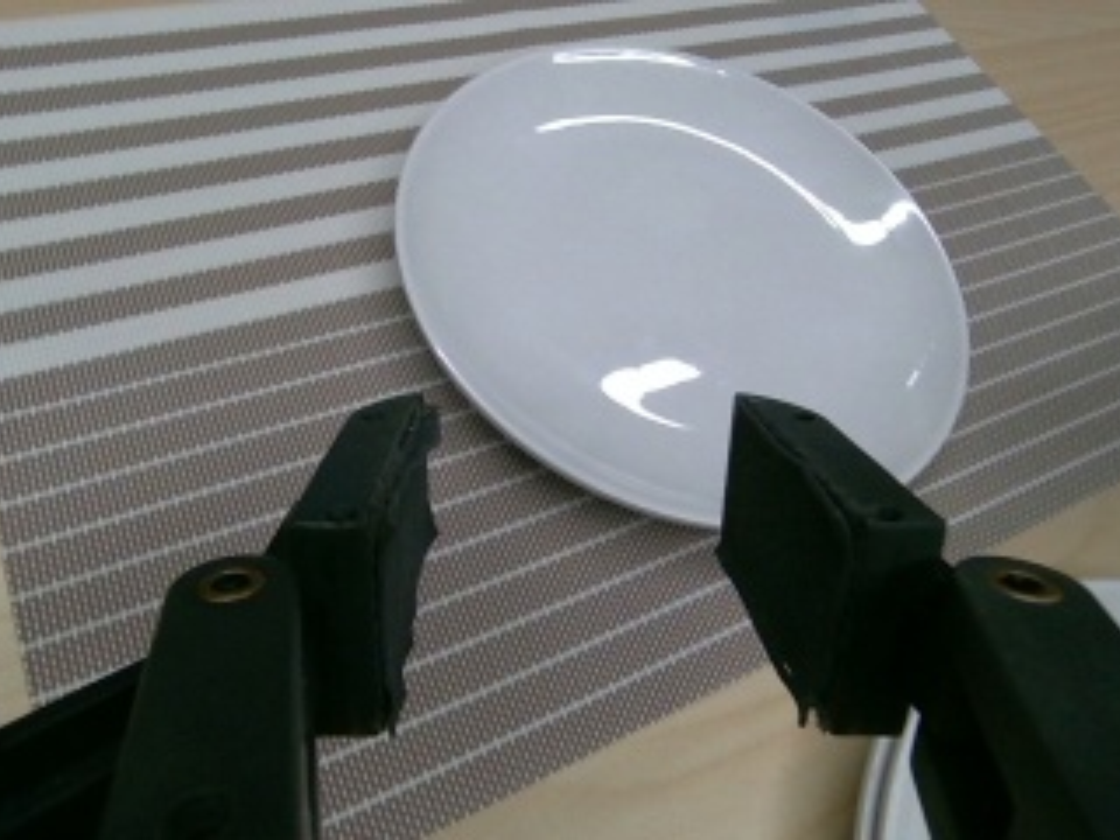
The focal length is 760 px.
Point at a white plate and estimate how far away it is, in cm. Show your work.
Position in the image: (670, 253)
Edge pixels: (410, 152), (949, 422)
Apparent size = sqrt((949 - 410)^2 + (422 - 152)^2) = 603 px
True size: about 19.8 cm
Depth = focal length * true size / apparent size = 760 * 19.8 / 603 = 25.0 cm
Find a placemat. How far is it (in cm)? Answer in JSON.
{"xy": [166, 145], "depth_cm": 25.8}
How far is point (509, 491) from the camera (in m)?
0.224
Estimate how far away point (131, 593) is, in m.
0.191
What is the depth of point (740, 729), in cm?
20.6
